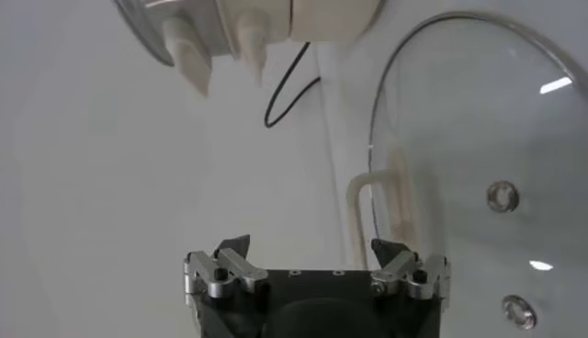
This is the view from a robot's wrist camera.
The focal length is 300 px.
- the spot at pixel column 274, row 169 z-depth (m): 0.589
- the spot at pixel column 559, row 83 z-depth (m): 0.118
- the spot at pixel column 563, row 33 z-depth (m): 0.115
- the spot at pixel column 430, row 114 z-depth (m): 0.210
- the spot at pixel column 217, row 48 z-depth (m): 0.269
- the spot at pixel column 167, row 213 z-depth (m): 0.577
